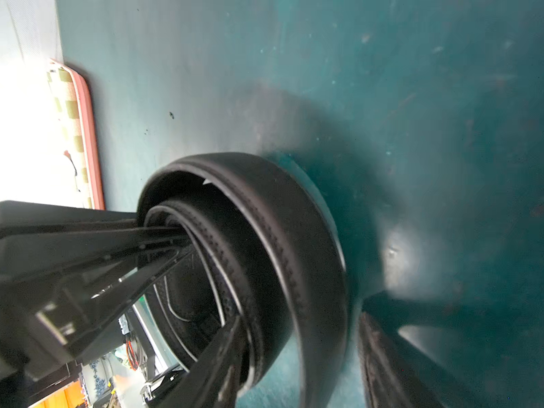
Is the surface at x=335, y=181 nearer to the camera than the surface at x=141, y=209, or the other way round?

the surface at x=335, y=181

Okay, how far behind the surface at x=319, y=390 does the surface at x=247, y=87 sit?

3.9 cm

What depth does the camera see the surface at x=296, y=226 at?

8.3 cm

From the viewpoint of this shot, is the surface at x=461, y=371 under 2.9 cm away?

nope

